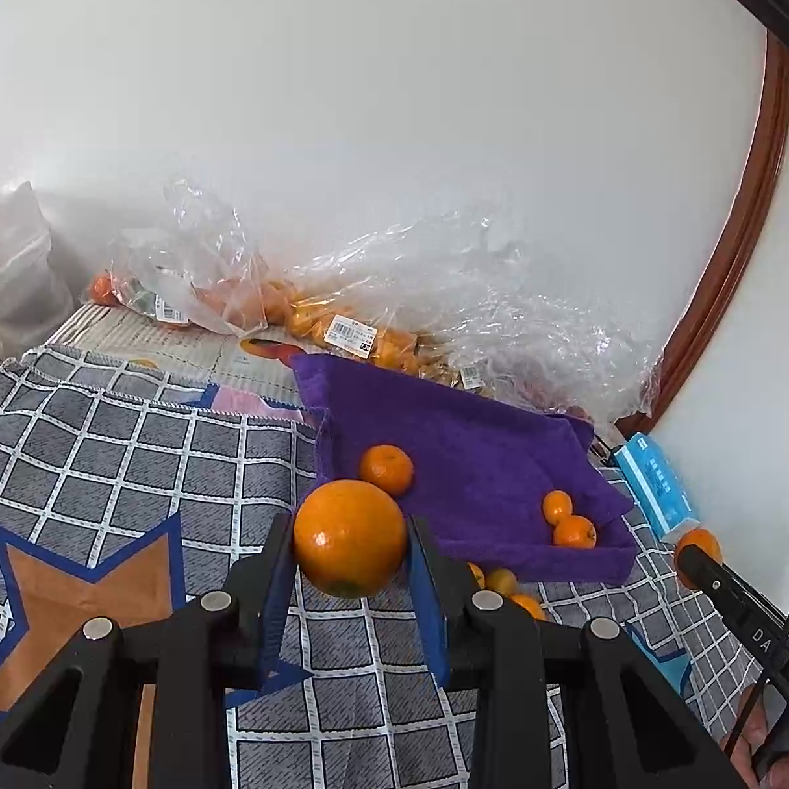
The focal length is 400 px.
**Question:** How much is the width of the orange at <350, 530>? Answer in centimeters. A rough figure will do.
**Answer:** 3 centimeters.

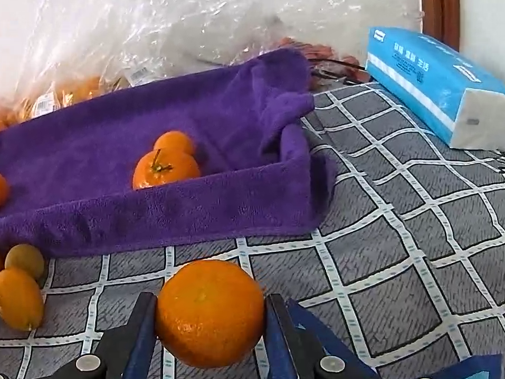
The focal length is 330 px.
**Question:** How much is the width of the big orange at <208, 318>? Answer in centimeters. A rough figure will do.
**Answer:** 4 centimeters.

